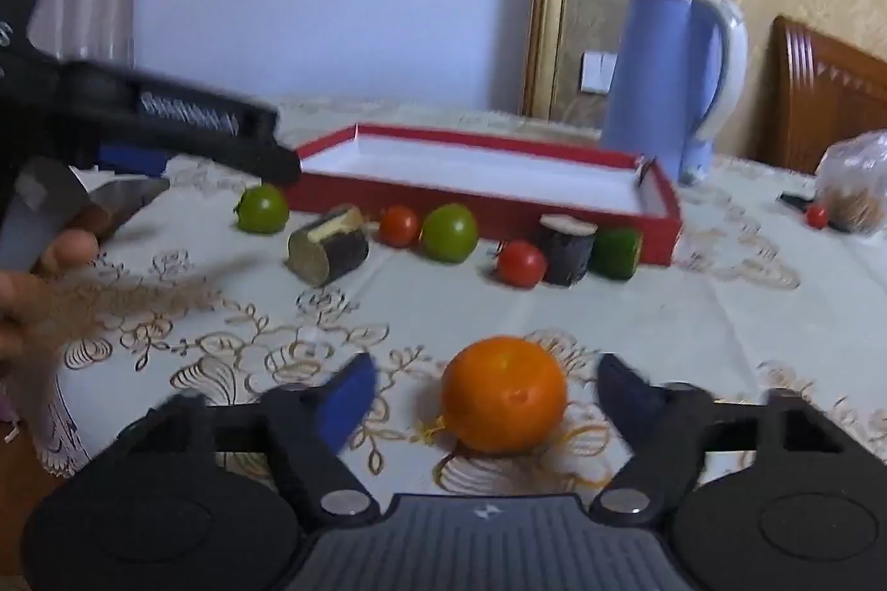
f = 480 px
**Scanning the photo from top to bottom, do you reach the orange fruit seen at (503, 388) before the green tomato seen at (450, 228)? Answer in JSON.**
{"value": "no"}

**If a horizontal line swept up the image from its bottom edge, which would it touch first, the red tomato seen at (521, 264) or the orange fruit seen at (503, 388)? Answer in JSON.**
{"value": "the orange fruit"}

